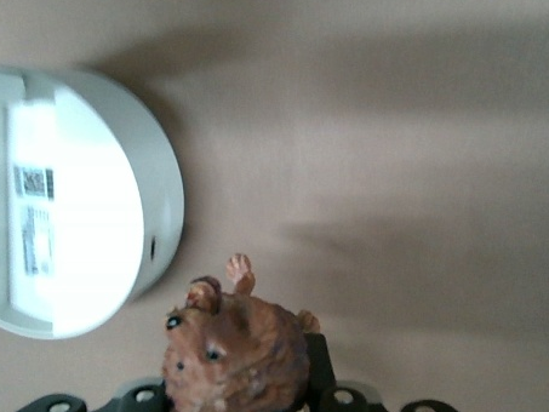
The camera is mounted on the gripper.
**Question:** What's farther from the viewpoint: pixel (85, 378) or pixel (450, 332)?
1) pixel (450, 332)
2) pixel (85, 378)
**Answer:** 2

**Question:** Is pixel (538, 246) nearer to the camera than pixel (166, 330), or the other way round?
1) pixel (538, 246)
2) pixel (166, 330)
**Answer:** 2

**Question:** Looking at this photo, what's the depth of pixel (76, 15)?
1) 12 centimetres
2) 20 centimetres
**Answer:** 2

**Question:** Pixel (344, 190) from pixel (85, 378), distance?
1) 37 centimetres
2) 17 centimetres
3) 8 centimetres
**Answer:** 2

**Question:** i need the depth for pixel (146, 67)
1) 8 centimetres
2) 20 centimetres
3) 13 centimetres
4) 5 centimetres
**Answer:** 2

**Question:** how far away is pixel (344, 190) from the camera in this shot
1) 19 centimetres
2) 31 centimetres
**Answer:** 1

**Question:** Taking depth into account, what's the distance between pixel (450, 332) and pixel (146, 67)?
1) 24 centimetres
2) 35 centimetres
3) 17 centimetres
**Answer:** 3

